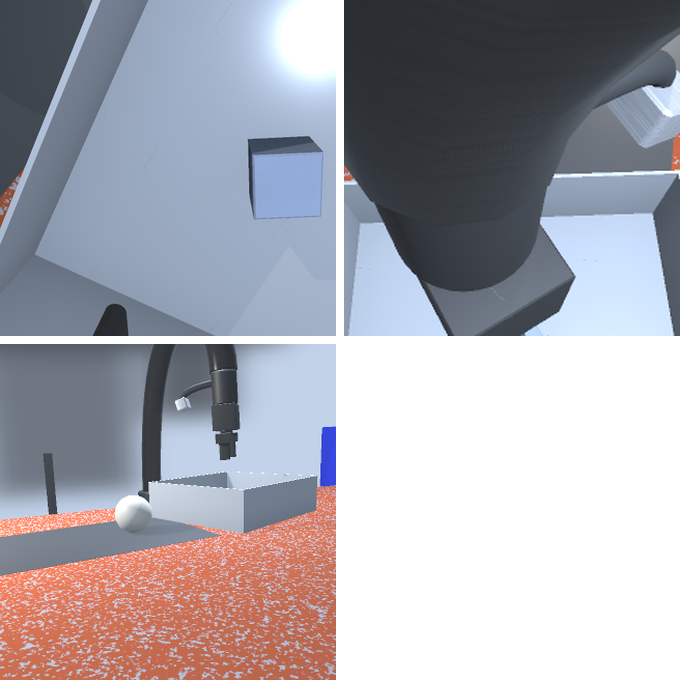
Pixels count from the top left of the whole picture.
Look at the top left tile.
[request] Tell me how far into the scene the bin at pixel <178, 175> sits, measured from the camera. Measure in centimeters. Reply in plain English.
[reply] The bin at pixel <178, 175> is at a depth of 25.4 centimeters.
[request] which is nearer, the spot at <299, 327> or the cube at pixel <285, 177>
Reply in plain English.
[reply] Looking at the spot at <299, 327> and the cube at pixel <285, 177>, the camera sits closer to the cube at pixel <285, 177>.
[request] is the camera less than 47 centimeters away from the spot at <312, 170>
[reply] Yes.
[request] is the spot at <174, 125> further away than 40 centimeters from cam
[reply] No.
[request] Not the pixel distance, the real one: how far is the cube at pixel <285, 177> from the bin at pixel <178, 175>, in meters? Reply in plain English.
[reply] A straight line from the cube at pixel <285, 177> to the bin at pixel <178, 175> would be 0.074 meters long.
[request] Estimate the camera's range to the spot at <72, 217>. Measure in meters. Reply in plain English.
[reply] The spot at <72, 217> sits 0.274 meters from the camera.
